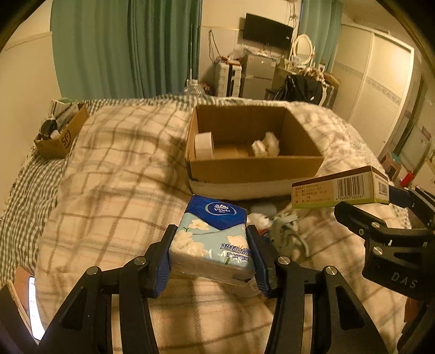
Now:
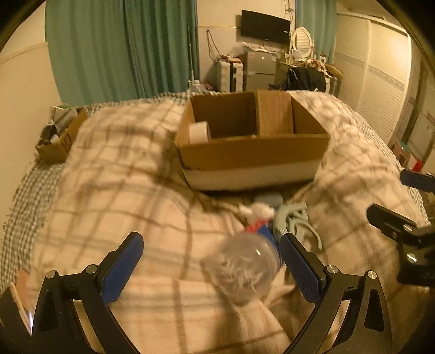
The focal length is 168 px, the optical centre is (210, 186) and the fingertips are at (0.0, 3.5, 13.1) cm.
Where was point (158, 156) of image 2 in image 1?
[164, 163]
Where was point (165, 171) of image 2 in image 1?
[173, 180]
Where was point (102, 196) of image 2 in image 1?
[114, 202]
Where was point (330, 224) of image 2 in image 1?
[317, 236]
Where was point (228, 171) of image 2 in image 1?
[231, 183]
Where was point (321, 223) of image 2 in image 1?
[310, 234]
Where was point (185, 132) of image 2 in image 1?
[192, 144]
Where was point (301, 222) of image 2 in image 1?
[292, 233]
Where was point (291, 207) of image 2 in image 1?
[284, 218]
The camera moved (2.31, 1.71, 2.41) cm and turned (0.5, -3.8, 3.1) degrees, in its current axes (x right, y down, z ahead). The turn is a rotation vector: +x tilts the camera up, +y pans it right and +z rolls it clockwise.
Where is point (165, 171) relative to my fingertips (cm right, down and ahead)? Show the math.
Match in image 1: (173, 180)
Lens distortion: small
Corrected for the turn = (173, 180) rotated by (-0.5, 3.8, -3.1) degrees = (184, 183)
Shift in x = 184 - 165 = 19 px
Pixels from centre = 184 - 210 = -26 px
Depth = (focal length * move right - pixels from centre * move ahead) / shift = (168 * 2.31 - (-26) * 2.41) / 19 = (388.08 - (-62.66)) / 19 = 450.74 / 19 = 23.7 cm
Right of the camera ≈ -6.5 cm
Down from the camera ≈ -2.1 cm
From the fingertips = (right, down, depth) - fingertips = (-6.5, -2.1, 23.7) - (0.0, 3.5, 13.1) = (-6.5, -5.6, 10.6) cm
If I closed now, would that point be between the fingertips? no
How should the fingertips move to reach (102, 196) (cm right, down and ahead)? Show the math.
Match in image 1: (114, 202)
Lens distortion: too large to triangulate
Depth by eye ≈ 18.3 cm
Right of the camera ≈ -13.9 cm
Down from the camera ≈ 1.3 cm
From the fingertips = (right, down, depth) - fingertips = (-13.9, 1.3, 18.3) - (0.0, 3.5, 13.1) = (-13.9, -2.2, 5.2) cm
If I closed now, would that point be between the fingertips? no
